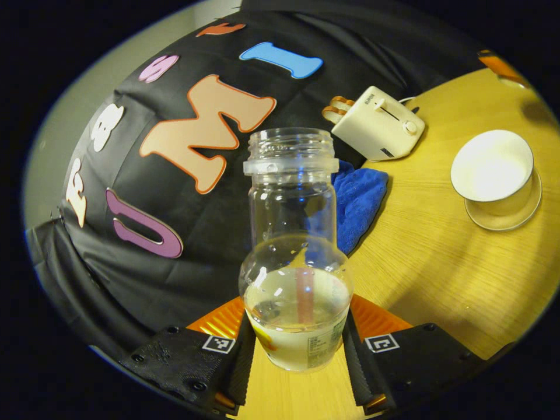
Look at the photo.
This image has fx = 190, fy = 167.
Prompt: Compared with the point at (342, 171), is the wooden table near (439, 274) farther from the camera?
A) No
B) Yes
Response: A

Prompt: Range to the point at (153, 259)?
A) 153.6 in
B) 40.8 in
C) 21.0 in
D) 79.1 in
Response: C

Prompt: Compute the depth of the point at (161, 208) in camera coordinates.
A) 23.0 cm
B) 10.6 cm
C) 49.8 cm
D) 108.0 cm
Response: C

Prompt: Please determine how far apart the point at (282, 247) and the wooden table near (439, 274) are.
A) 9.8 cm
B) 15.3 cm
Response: B

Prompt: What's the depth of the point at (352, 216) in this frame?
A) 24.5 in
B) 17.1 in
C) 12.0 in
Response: C

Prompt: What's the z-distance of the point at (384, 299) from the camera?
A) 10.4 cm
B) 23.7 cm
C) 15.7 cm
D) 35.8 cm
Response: C

